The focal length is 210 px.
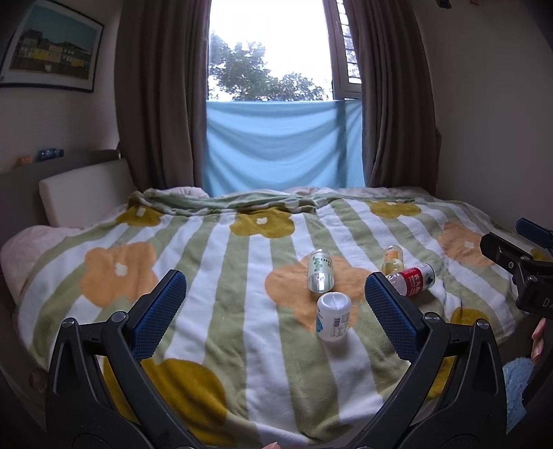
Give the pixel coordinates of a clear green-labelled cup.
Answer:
(320, 273)

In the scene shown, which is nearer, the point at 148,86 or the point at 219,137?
the point at 148,86

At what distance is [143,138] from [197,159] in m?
0.37

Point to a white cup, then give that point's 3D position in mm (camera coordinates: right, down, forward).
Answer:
[334, 316], at (94, 167, 314)

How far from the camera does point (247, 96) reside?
123.3 cm

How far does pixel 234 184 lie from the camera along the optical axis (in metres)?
1.35

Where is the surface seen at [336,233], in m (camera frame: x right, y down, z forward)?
(0.206, 0.064, 0.710)

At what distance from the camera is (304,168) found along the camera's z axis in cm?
137.1

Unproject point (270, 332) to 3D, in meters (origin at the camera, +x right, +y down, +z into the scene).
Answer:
(-0.011, 0.214, 0.348)

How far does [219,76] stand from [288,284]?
4.366 ft

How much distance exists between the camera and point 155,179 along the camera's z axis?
3.662 feet

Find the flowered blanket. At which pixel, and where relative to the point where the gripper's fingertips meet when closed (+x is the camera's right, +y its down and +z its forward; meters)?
(214, 269), offset (-0.167, 0.114, 0.421)

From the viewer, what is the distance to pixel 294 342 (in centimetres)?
32.8

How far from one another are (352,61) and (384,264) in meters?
1.43

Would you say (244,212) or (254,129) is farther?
(254,129)

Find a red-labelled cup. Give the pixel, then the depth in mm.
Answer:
[415,280], 362 mm

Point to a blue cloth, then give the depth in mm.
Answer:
[283,145], 1313 mm

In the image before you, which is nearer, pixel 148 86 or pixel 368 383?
pixel 368 383

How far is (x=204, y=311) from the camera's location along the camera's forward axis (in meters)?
0.40

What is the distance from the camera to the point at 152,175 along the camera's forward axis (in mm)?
1110

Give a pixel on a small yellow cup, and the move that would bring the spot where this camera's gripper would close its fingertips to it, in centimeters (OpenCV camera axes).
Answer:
(393,261), offset (28.6, 7.9, 32.9)

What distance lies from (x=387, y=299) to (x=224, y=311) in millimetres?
393

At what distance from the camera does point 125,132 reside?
3.185ft
